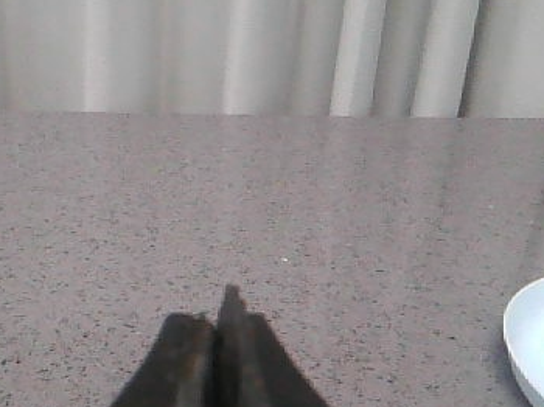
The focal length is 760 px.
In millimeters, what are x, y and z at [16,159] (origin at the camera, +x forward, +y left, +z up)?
(596, 204, 35)

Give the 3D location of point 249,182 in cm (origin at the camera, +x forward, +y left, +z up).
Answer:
(59.7, 1.8, 1.6)

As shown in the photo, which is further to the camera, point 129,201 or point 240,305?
point 129,201

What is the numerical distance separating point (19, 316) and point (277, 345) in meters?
0.335

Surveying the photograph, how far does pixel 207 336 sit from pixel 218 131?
588 mm

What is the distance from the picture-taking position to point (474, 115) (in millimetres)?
794

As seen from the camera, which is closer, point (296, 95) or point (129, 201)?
point (129, 201)

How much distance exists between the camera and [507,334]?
1.334ft

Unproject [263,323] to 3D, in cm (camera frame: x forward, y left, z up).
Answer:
(11.5, 0.1, -1.8)

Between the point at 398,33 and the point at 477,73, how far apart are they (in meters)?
0.094

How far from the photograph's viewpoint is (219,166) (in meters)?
0.620

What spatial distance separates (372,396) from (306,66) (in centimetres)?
42.8

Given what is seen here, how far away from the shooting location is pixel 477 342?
0.430 metres

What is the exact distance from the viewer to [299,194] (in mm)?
584

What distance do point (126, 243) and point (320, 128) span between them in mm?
289

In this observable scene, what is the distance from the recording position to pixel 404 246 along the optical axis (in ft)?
1.723

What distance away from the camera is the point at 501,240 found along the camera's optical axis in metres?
0.546

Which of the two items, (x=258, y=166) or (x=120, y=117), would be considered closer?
(x=258, y=166)

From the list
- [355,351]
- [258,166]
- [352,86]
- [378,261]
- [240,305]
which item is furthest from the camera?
[352,86]

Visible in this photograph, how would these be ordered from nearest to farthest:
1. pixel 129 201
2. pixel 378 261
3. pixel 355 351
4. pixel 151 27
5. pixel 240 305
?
pixel 240 305 → pixel 355 351 → pixel 378 261 → pixel 129 201 → pixel 151 27

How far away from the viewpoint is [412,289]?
1.555 ft

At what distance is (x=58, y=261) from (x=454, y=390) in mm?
241

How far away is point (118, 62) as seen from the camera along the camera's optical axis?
69.4cm
